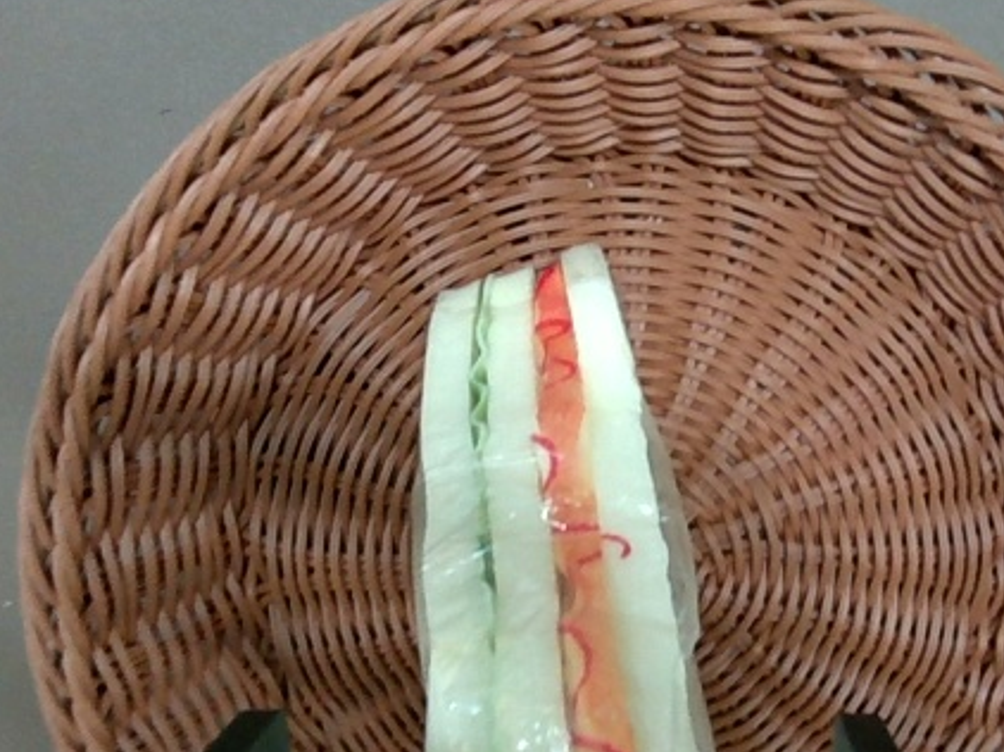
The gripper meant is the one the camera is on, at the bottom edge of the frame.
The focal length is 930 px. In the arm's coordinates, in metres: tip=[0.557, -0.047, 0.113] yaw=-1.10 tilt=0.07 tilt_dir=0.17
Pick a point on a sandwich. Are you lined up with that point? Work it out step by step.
Sandwich: pixel (557, 636)
Spot straight below the gripper: (568, 729)
Offset right in the picture ≈ -0.002 m
Offset up in the picture ≈ 0.014 m
Picture right, in the arm's axes = (cos(yaw), sin(yaw)) = (cos(-1.10), sin(-1.10)) = (0.454, -0.891)
Picture up, in the arm's axes = (-sin(yaw), cos(yaw)) = (0.891, 0.454)
Move = offset right · picture right + offset up · picture up = -0.002 · (0.454, -0.891) + 0.014 · (0.891, 0.454) = (0.012, 0.008) m
New position = tip + move = (0.557, -0.047) + (0.012, 0.008) = (0.569, -0.039) m
Length of the move = √(0.012² + 0.008²) = 0.014 m
Lined up (within 0.02 m)? 0.014 < 0.02, so yes
